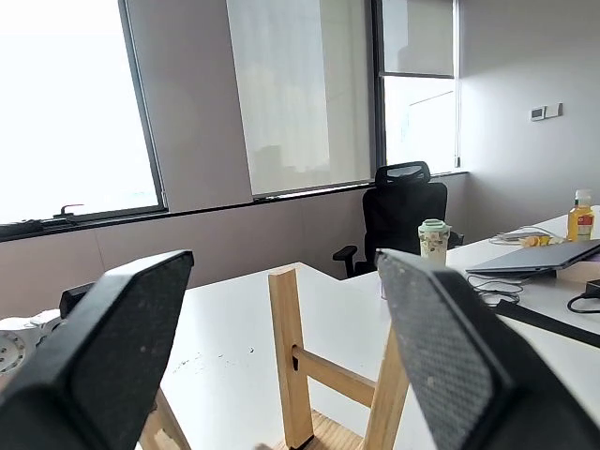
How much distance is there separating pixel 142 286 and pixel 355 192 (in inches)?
74.40

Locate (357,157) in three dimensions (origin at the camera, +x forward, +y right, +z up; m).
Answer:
(2.024, 0.468, 0.602)

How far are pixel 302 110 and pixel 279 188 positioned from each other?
1.691 feet

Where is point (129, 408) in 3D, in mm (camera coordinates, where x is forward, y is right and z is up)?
(68, -38, -40)

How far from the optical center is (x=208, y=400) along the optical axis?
467 millimetres

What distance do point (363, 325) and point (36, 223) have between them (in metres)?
1.49

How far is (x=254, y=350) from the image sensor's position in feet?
1.95

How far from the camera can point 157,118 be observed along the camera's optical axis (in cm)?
137.6

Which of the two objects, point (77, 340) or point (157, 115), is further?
point (157, 115)

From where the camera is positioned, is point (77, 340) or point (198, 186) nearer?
point (77, 340)

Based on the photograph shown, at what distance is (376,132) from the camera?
204.1 centimetres

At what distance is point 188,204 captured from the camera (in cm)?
148.6

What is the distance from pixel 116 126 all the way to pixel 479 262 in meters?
1.69

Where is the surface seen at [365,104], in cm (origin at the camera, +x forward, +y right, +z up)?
(198.8, 51.1, 95.6)

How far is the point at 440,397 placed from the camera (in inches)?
2.58

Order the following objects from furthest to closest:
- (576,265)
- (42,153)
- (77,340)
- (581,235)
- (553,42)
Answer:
(553,42)
(42,153)
(581,235)
(576,265)
(77,340)

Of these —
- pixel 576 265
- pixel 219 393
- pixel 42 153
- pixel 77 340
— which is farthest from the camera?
pixel 42 153

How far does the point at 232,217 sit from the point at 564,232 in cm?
145.1

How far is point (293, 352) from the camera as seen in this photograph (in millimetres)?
306

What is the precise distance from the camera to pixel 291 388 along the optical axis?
0.32m

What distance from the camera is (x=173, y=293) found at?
8.8cm

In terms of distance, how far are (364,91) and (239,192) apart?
1.17m

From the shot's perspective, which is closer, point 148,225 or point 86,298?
point 86,298
